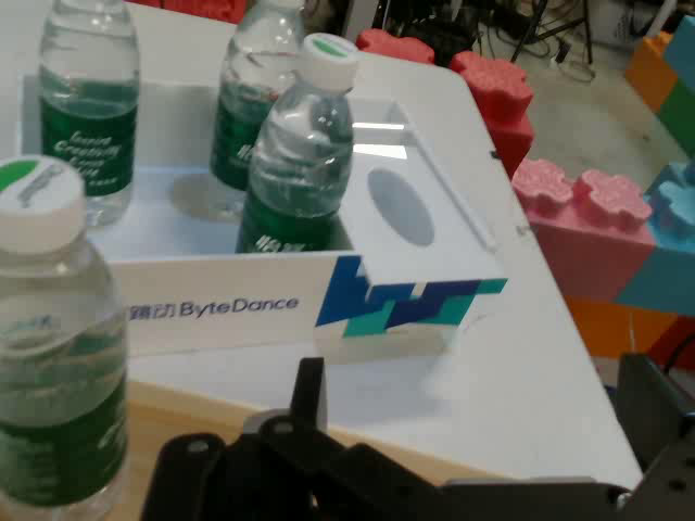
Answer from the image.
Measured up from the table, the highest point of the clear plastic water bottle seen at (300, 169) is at 19.3 cm.
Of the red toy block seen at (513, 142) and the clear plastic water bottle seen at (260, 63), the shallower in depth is the clear plastic water bottle.
